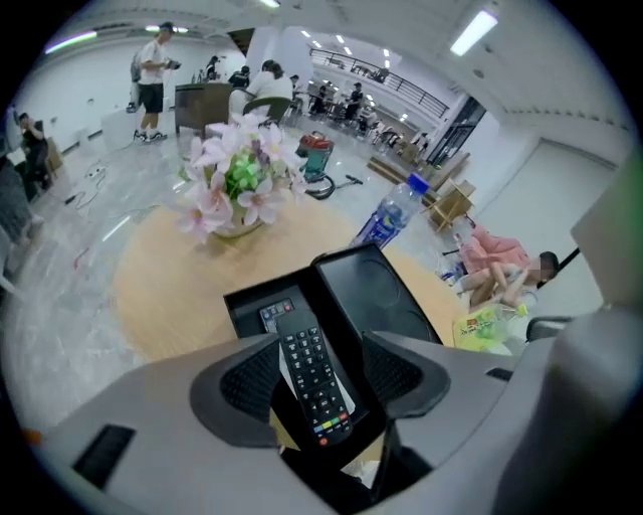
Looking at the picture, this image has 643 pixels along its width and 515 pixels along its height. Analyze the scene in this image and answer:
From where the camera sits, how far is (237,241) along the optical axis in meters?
0.269

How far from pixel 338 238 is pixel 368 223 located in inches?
3.39

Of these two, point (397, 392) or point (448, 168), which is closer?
point (397, 392)

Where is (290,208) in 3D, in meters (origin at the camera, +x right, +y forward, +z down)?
(-0.072, 0.375, -0.131)

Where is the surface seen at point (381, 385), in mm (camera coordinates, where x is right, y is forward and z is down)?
(33, 64, 67)

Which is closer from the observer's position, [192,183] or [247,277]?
[192,183]

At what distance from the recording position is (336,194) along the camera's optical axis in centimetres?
148.7

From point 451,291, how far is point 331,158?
2550mm

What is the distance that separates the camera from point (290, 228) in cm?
33.4

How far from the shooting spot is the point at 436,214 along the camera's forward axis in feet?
7.302

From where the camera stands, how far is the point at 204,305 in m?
0.188

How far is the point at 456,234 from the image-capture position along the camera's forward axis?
6.105ft

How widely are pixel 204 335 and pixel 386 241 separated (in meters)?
0.354

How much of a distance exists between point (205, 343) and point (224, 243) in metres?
0.173

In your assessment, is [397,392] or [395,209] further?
[395,209]

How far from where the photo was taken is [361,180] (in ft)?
6.707

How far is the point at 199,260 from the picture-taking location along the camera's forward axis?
8.73 inches

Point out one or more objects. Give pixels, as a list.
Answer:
- black remote control (315, 380)
